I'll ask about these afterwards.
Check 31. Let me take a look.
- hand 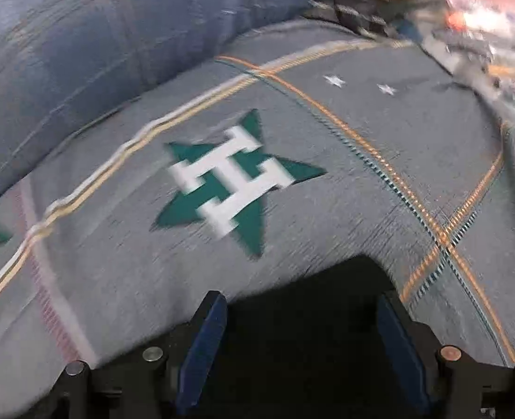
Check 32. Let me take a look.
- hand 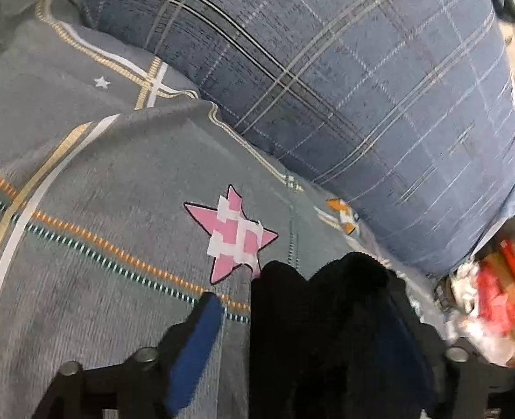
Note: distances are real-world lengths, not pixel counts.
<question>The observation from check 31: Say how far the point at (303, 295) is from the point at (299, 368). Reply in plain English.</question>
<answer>Best guess: 39 mm.</answer>
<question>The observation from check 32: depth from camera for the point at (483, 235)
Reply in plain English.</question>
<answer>Its depth is about 653 mm.</answer>
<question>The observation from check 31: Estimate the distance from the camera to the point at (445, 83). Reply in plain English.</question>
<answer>250 mm from the camera.</answer>
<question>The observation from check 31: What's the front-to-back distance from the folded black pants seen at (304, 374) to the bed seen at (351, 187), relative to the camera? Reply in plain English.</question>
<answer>Close to 66 mm.</answer>
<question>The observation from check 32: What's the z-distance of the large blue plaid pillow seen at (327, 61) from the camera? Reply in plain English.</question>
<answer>Roughly 303 mm from the viewpoint.</answer>
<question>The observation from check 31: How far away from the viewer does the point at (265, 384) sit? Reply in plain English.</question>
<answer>It's about 115 mm away.</answer>
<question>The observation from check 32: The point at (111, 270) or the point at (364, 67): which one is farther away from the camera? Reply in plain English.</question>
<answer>The point at (364, 67) is deeper.</answer>
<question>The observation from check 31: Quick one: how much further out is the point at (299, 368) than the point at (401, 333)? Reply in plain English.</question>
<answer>It's 40 mm farther away.</answer>
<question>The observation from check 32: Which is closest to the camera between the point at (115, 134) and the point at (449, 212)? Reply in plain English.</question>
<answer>Should be the point at (115, 134).</answer>
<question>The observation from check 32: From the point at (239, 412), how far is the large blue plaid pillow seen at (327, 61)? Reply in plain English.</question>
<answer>Straight line: 360 mm.</answer>
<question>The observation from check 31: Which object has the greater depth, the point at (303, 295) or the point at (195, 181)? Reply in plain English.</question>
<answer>The point at (195, 181) is the farther one.</answer>
